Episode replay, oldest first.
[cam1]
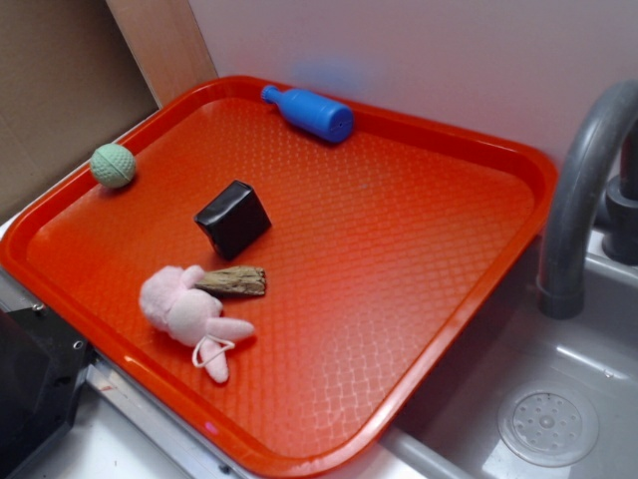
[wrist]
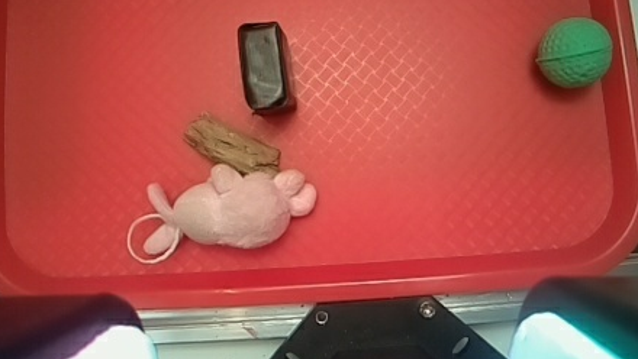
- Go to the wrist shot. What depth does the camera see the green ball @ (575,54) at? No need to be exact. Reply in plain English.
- I'd estimate 0.27 m.
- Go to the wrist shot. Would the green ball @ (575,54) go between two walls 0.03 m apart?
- no
